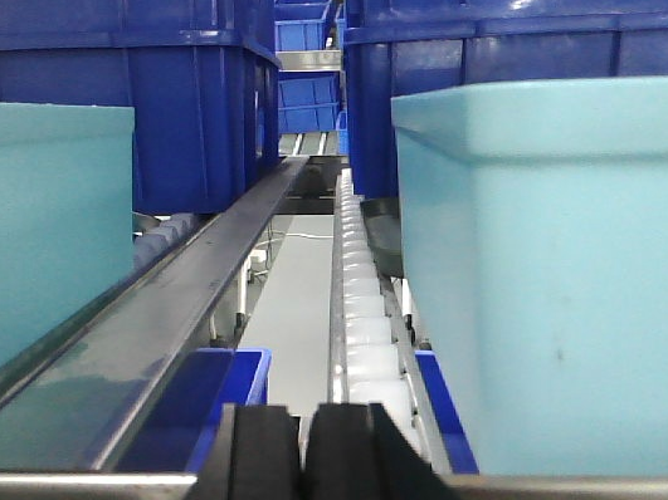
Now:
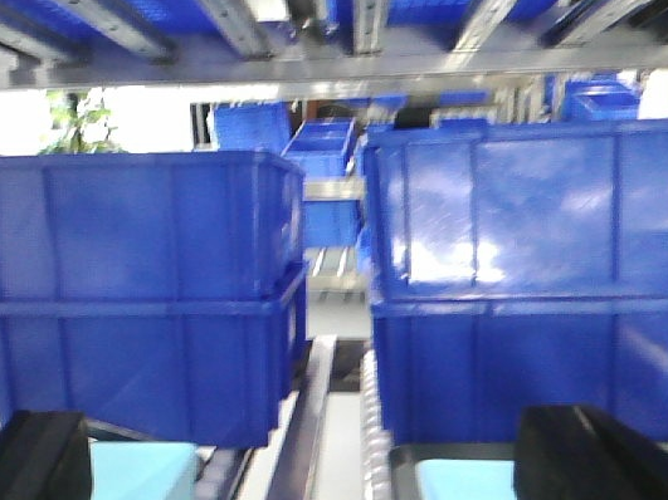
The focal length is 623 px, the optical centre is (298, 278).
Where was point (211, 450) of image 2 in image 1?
[170, 215]
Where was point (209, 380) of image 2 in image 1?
[163, 129]
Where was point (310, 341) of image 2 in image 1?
[282, 157]
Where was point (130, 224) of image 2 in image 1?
out of view
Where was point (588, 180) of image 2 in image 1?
out of view
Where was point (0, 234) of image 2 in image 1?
out of view
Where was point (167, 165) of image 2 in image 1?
out of view
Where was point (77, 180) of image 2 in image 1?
out of view
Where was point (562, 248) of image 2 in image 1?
out of view
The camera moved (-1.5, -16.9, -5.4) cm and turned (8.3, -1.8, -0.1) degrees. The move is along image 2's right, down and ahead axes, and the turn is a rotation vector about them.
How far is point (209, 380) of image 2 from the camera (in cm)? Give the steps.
Same point in image 1: (163, 129)
Lens distortion: small
Without the rotation = (163, 129) rotated by (-8.3, 1.8, 0.1) degrees = (186, 222)
Disparity in y = 222 - 380 = -158 px
Pixels from centre = 222 - 278 = -56 px
Depth = (focal length × move down - pixels from centre × move ahead) / disparity = (623 × (-16.9) - (-56) × (-5.4)) / (-158) = (-10528.7 - 302.4) / (-158) = -10831.1 / (-158) = 68.6 cm
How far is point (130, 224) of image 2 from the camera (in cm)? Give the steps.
Same point in image 1: out of view, so can't triangulate
Depth by eye ≈ 66.1 cm
